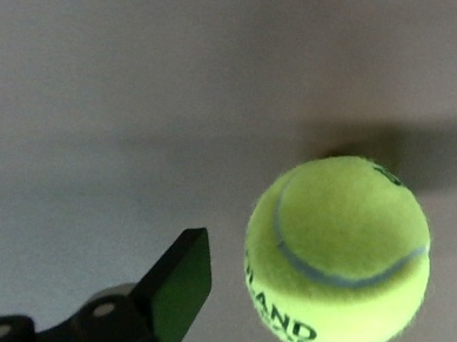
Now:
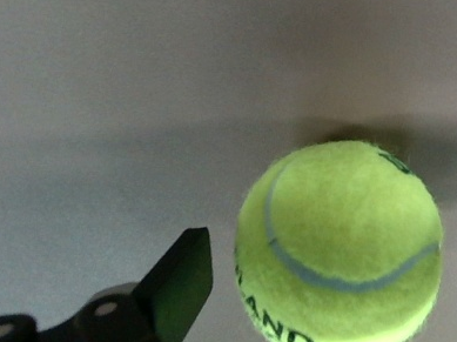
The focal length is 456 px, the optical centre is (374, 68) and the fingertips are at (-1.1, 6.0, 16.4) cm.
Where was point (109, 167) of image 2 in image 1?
[118, 168]
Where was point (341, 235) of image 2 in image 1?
[341, 238]
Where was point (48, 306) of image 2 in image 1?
[52, 306]
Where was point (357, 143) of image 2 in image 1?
[355, 159]
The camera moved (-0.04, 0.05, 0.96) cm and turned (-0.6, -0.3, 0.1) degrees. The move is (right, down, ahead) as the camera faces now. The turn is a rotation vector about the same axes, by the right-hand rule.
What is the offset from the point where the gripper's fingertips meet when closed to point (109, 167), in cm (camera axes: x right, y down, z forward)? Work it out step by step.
Match in image 1: (118, 168)
Lens distortion: small
Corrected for the turn = (118, 168) rotated by (0.6, 0.3, -0.1) degrees = (122, 163)
Parallax in x = 122 − 109 = 13 px
Pixels from centre = 122 − 374 = -252 px
Depth = (focal length × move right − pixels from centre × move ahead) ÷ parallax = (456 × (-0.04) − (-252) × 0.96) ÷ 13 = (-18.24 − (-241.92)) ÷ 13 = 223.68 ÷ 13 = 17.2 cm
Right of the camera = (x − centre x) × depth ÷ focal length = (109 − 374) × 17.2 ÷ 456 = -10.0 cm
Down from the camera = (y − centre y) × depth ÷ focal length = (167 − 68) × 17.2 ÷ 456 = 3.7 cm
Offset = (right, down, depth) − fingertips = (-10.0, 3.7, 17.2) − (-1.1, 6.0, 16.4) = (-8.9, -2.3, 0.8) cm
If I closed now, would that point be between the fingertips? no
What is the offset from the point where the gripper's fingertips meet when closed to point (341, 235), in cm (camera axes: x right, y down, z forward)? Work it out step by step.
Match in image 1: (341, 238)
Lens distortion: small
Corrected for the turn = (341, 238) rotated by (0.6, 0.3, -0.1) degrees = (344, 233)
Parallax in x = 344 − 341 = 3 px, too small to triangulate
Depth ≈ 12.3 cm
Right of the camera = (x − centre x) × depth ÷ focal length = (341 − 374) × 12.3 ÷ 456 = -0.9 cm
Down from the camera = (y − centre y) × depth ÷ focal length = (235 − 68) × 12.3 ÷ 456 = 4.5 cm
Offset = (right, down, depth) − fingertips = (-0.9, 4.5, 12.3) − (-1.1, 6.0, 16.4) = (0.2, -1.5, -4.1) cm
If I closed now, would that point be between the fingertips? no
